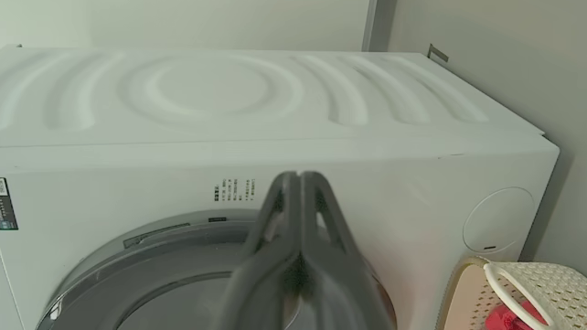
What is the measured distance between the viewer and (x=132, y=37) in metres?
1.013

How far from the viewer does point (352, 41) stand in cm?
108.6

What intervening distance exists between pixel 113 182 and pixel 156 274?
12.1 centimetres

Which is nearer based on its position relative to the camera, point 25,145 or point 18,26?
point 25,145

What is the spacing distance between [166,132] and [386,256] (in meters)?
0.318

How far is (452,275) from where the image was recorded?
23.67 inches

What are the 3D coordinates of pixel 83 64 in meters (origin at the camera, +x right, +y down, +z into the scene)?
(-0.334, -0.160, 0.709)

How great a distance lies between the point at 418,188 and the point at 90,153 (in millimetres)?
379

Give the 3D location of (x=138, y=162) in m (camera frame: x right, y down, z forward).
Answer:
(-0.170, -0.003, 0.488)

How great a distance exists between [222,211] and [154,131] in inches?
5.16

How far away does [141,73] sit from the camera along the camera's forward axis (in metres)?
0.698

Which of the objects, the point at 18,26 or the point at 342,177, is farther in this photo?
the point at 18,26

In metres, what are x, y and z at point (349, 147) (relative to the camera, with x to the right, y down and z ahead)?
(0.066, -0.020, 0.533)

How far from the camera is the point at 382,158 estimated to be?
51.7 centimetres

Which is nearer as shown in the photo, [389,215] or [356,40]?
[389,215]

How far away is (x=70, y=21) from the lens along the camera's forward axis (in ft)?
3.130

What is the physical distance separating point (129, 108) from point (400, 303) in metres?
0.451

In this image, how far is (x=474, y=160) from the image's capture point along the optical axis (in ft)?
1.752

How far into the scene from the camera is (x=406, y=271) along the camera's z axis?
1.941ft

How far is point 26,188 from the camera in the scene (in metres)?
0.485

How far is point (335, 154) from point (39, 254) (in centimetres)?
37.0
